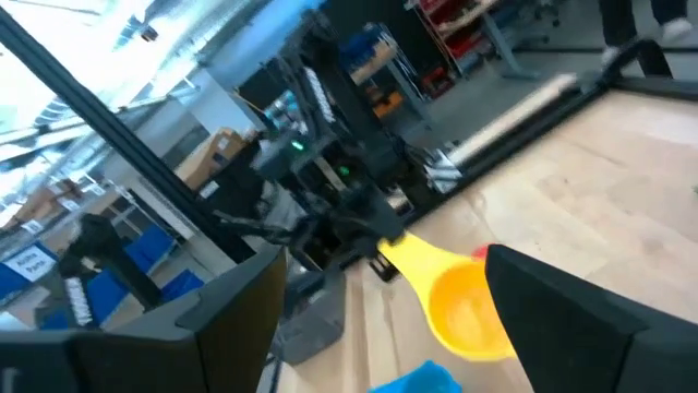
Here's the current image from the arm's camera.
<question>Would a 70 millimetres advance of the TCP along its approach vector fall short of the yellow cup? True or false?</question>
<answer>true</answer>
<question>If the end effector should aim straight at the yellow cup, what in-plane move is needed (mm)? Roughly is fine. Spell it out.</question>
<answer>right fifty-nine millimetres and down ninety-one millimetres</answer>
